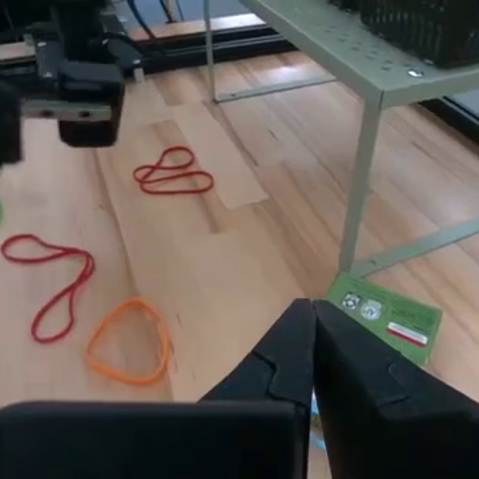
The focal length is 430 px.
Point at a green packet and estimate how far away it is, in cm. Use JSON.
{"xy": [401, 319], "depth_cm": 27.4}
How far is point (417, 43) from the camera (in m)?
0.255
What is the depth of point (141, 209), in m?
0.386
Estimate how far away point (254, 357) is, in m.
0.073
